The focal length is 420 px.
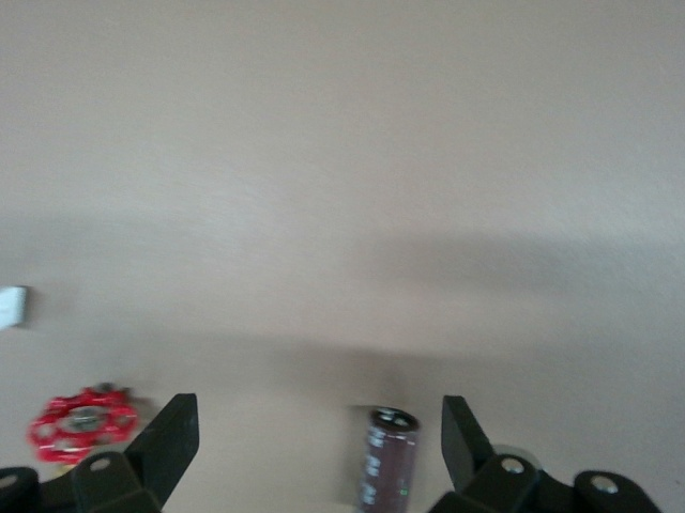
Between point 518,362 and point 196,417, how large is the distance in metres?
0.184

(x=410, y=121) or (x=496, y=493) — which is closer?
(x=496, y=493)

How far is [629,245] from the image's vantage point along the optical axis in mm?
238

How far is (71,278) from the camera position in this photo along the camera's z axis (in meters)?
0.260

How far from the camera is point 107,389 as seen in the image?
0.262 m

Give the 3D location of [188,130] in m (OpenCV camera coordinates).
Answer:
(-0.095, -0.079, 0.250)

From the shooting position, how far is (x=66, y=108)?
25.4 cm

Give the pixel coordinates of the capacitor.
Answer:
(387,461)

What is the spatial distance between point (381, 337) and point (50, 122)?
0.798 feet

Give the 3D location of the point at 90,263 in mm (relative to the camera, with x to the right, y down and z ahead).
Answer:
(-160, 1, 258)

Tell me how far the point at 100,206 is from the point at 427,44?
221 millimetres

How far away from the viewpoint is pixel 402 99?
0.241m

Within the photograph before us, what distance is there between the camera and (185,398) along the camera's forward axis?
0.471 ft

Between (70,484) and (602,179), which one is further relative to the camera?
(602,179)

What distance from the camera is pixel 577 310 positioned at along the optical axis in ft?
0.793

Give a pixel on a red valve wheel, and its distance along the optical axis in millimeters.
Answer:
(82, 419), 232 millimeters

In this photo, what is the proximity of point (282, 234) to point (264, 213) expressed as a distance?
17mm

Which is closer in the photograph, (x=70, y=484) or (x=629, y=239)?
(x=70, y=484)

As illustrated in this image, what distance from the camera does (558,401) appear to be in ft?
0.805
